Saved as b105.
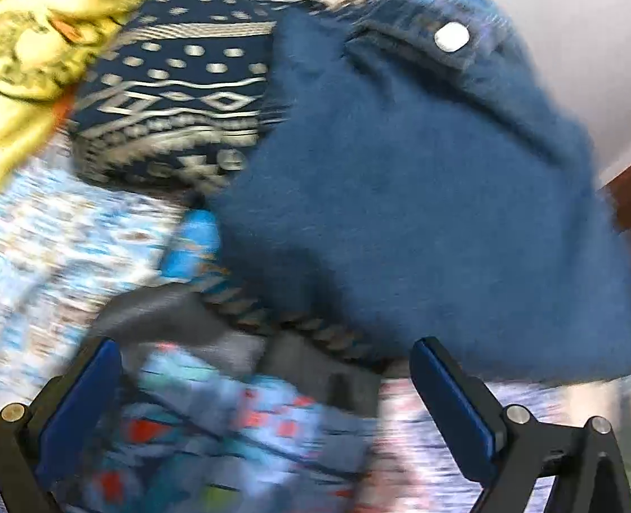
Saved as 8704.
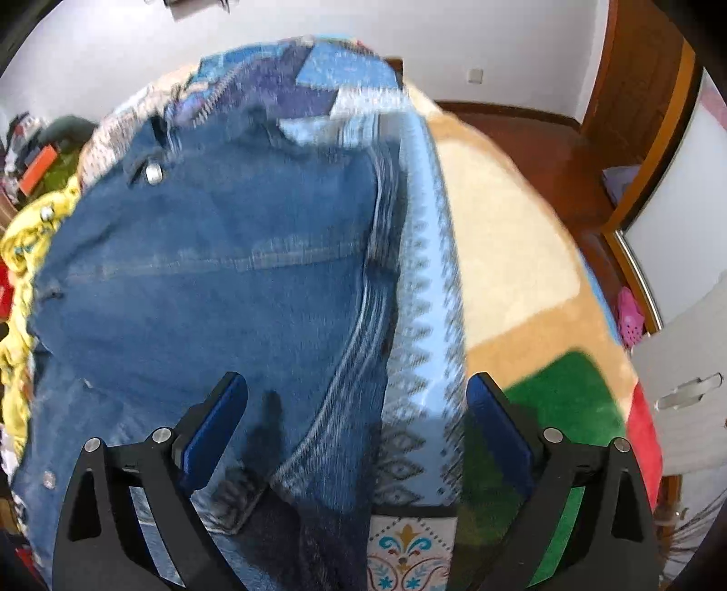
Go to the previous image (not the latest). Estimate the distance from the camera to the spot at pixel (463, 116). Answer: 7.4 inches
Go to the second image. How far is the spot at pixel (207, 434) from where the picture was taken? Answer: 2.9 inches
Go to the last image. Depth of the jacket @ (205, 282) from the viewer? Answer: 6.8 inches
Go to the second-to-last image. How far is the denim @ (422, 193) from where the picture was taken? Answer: 6.6 inches
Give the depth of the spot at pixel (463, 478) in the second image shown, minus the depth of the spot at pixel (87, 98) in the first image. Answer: -1.3 inches
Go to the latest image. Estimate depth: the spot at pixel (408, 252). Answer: 6.7 inches
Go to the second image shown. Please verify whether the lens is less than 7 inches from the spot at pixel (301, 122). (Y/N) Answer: N
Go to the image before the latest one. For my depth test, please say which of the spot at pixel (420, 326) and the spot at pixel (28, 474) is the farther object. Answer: the spot at pixel (420, 326)
